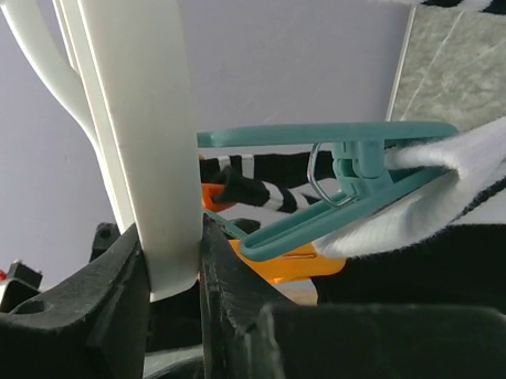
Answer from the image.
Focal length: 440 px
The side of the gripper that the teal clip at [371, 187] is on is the right.
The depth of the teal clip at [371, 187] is 14.4 cm.
